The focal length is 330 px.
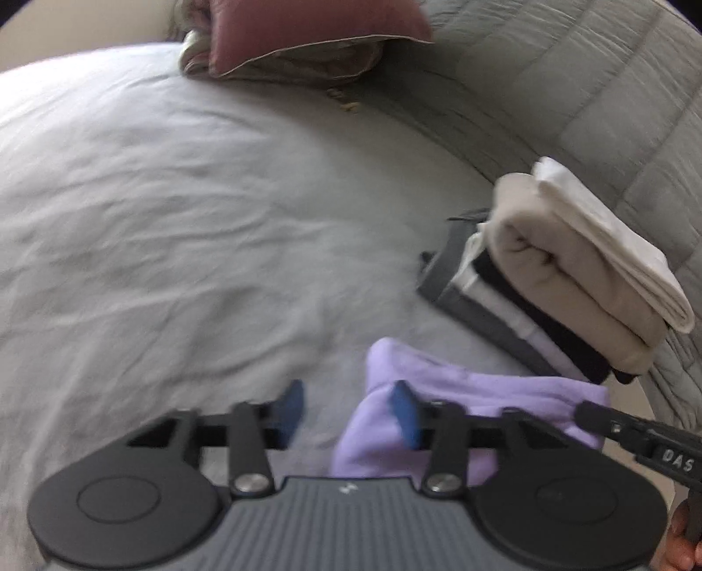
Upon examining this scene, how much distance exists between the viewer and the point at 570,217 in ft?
0.585

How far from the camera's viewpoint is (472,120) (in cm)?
54.8

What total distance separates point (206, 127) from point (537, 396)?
44.0cm

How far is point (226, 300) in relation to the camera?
0.644 feet

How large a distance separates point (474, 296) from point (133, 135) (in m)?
0.406

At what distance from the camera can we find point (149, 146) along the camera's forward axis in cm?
28.0

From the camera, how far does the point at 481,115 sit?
532 mm

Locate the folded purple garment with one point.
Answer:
(478,400)

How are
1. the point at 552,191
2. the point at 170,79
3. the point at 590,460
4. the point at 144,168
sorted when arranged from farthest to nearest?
the point at 170,79 → the point at 144,168 → the point at 552,191 → the point at 590,460

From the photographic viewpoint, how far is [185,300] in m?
0.185

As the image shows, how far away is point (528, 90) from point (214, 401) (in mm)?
666

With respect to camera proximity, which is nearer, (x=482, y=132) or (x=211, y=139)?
(x=211, y=139)

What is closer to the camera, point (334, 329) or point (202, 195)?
point (334, 329)

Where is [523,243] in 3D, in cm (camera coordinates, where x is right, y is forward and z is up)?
(12.3, 20.4, 4.7)

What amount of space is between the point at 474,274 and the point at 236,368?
0.188 m

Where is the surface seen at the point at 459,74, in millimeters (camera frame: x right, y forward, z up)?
(237, 539, 501)

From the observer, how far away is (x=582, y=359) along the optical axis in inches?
8.48

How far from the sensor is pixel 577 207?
0.568 feet

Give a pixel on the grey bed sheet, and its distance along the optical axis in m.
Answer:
[175,219], 0.225 m
